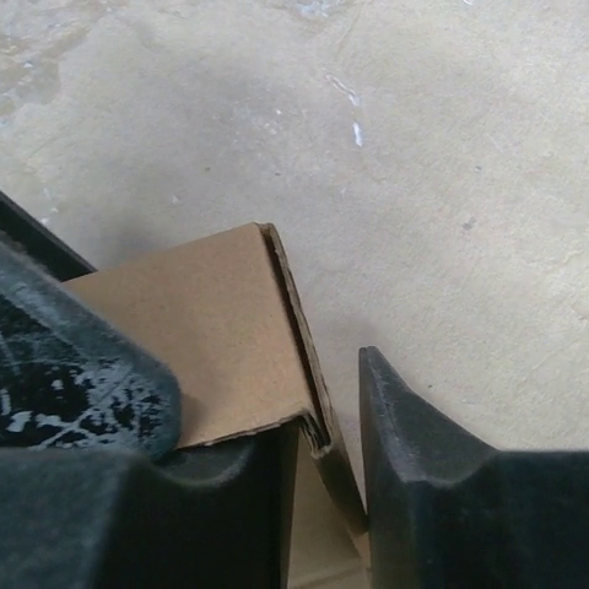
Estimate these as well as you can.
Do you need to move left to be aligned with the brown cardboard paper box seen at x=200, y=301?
yes
